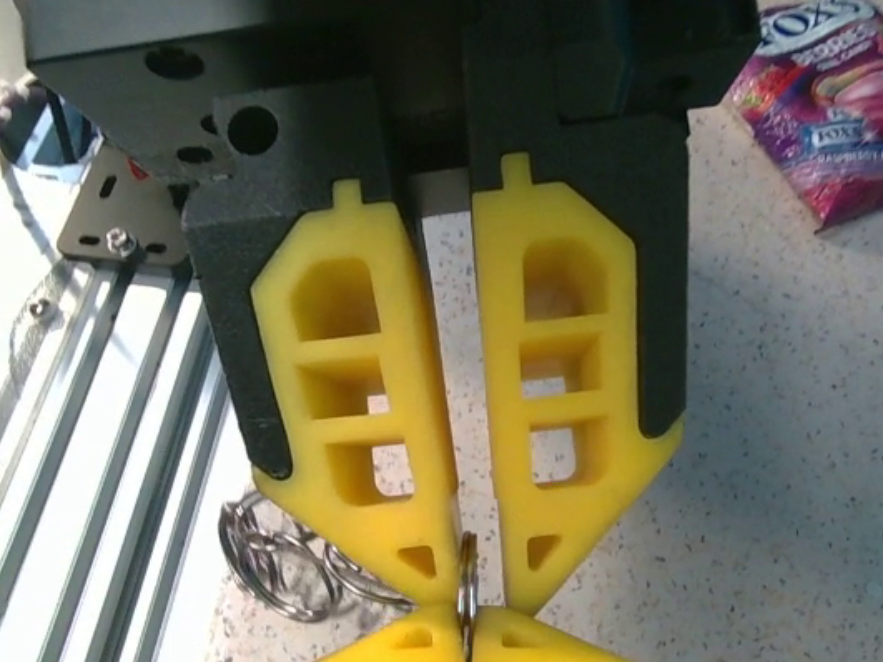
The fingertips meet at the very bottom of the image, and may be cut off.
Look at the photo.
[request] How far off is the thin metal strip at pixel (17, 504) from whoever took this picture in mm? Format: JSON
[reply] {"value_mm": 284}
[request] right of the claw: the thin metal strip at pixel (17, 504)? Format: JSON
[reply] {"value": false}
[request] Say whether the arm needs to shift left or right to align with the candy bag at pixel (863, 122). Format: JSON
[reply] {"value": "right"}
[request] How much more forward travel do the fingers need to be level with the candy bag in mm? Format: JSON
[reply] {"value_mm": 317}
